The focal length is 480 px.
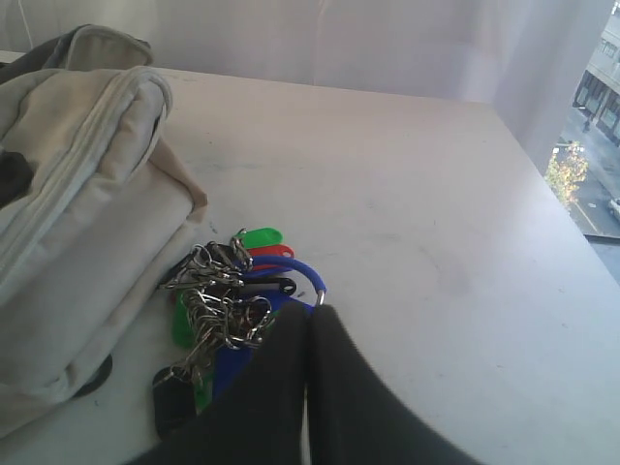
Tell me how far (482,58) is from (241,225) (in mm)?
522

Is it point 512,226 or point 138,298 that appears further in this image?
point 512,226

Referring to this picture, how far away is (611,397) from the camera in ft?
1.003

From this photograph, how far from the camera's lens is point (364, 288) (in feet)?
1.199

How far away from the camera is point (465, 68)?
0.749 meters

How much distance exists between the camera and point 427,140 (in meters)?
0.585

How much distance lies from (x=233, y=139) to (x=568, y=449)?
418mm

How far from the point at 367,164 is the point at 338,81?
29.1 cm

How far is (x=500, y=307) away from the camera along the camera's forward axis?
1.190 ft

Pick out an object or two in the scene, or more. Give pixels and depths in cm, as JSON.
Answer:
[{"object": "key tags", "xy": [238, 290], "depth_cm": 33.4}]

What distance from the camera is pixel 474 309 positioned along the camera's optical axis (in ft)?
1.176

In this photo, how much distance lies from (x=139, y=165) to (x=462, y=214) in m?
0.309

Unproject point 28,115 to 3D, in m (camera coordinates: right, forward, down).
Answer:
(-0.148, 0.254, -0.051)

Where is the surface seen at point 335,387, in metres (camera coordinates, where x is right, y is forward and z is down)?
(0.005, 0.080, 0.029)

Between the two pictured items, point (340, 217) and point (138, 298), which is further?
point (340, 217)

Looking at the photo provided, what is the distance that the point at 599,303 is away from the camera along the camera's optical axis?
0.377m

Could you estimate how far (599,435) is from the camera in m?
0.283

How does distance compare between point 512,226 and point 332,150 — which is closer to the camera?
point 512,226
